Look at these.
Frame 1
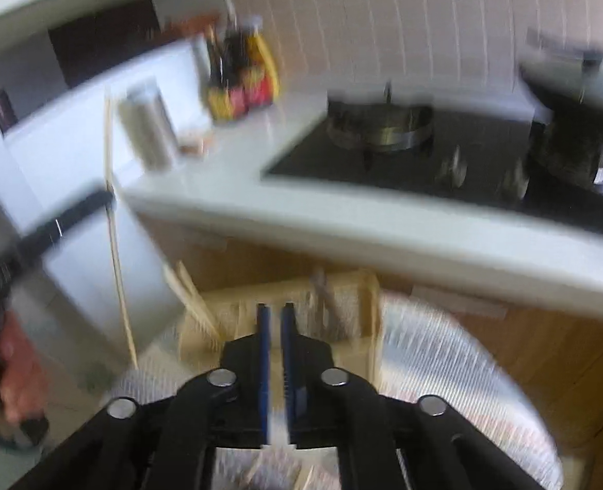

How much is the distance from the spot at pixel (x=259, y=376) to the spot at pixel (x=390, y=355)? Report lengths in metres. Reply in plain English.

The spot at pixel (x=259, y=376) and the spot at pixel (x=390, y=355) are 0.32 metres apart.

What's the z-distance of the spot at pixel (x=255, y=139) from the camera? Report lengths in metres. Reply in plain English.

Looking through the camera, the spot at pixel (x=255, y=139) is about 0.67 metres away.

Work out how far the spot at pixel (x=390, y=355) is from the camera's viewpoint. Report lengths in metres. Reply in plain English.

The distance between the lens and the spot at pixel (x=390, y=355) is 0.36 metres.

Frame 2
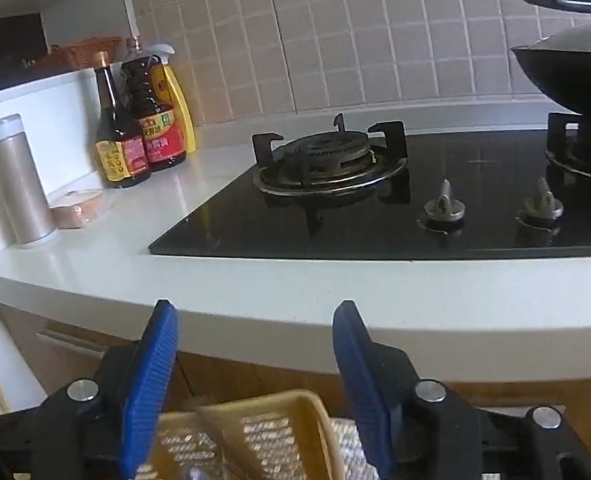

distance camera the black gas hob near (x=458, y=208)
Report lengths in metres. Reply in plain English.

Along the camera's viewing axis, the black gas hob near (x=458, y=208) is 0.35 metres out.

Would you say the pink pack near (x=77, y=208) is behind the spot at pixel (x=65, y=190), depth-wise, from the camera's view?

no

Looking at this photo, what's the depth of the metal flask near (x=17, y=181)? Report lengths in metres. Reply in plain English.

By my estimate, the metal flask near (x=17, y=181) is 0.49 metres from the camera.

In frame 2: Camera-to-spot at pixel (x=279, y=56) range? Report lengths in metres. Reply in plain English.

Seen from the camera, the spot at pixel (x=279, y=56) lies at a depth of 0.78 metres.

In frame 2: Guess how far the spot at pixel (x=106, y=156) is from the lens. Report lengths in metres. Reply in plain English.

The spot at pixel (x=106, y=156) is at a depth of 0.70 metres.

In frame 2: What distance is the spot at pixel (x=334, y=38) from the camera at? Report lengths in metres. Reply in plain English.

The spot at pixel (x=334, y=38) appears at a camera distance of 0.72 metres.

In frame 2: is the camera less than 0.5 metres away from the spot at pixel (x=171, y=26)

no

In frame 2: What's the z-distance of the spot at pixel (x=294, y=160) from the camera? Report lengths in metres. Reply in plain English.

From where the picture was taken, the spot at pixel (x=294, y=160) is about 0.55 metres away.

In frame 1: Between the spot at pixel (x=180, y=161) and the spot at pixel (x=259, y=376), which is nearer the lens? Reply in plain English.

Of the two, the spot at pixel (x=259, y=376) and the spot at pixel (x=180, y=161), the one nearest the camera is the spot at pixel (x=259, y=376).

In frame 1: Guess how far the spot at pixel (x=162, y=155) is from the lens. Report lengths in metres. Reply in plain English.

The camera is separated from the spot at pixel (x=162, y=155) by 0.61 metres.

